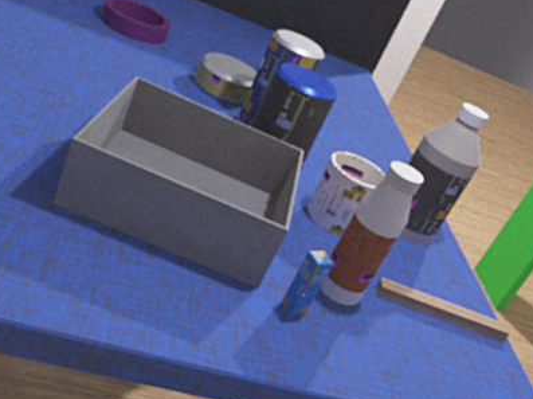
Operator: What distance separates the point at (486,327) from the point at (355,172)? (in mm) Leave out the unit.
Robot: 213
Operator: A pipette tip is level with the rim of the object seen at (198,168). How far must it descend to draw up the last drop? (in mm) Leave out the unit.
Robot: 60
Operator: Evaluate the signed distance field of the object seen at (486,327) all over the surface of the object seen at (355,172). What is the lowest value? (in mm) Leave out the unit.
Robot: 76
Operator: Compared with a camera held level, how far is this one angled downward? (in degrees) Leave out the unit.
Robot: 28
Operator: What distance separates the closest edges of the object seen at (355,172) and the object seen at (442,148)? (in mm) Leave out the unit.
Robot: 38
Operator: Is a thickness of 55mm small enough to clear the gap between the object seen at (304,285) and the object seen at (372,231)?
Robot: No.
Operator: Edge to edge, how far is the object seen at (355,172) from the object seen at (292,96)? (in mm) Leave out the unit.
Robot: 40
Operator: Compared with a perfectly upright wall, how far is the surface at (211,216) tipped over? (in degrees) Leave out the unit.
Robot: 0
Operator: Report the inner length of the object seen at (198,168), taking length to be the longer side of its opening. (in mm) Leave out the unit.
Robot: 176
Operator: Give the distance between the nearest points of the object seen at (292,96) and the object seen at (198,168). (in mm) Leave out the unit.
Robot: 43
